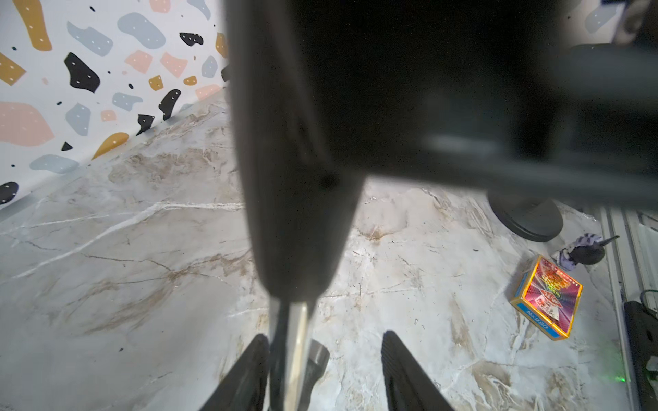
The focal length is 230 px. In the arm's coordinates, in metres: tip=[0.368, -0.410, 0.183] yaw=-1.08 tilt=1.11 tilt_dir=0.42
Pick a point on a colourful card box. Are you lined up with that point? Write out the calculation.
Colourful card box: pixel (546, 296)
Going straight down, the gripper lands at: (300, 375)
Gap right in the picture ≈ 0.310 m
Gap up in the picture ≈ 0.079 m
Picture right, in the arm's axes = (cos(yaw), sin(yaw)) = (cos(-1.08), sin(-1.08)) = (0.471, -0.882)
Picture up, in the arm's axes = (-sin(yaw), cos(yaw)) = (0.882, 0.471)
Move = gap right · picture right + gap up · picture up = 0.310 · (0.471, -0.882) + 0.079 · (0.882, 0.471) = (0.216, -0.236) m
New position = tip + move = (0.368, -0.410) + (0.216, -0.236) = (0.584, -0.646) m
Length of the move = √(0.216² + (-0.236)²) = 0.320 m
Lined up (within 0.02 m)? 0.320 ≥ 0.02, so no
